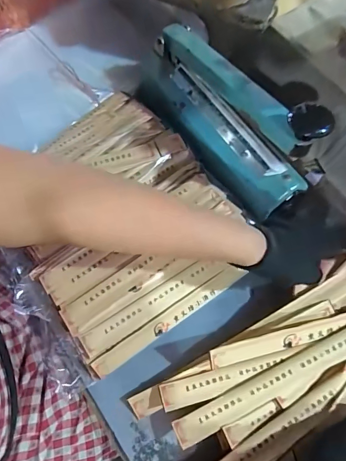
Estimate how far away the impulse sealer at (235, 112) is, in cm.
44.8
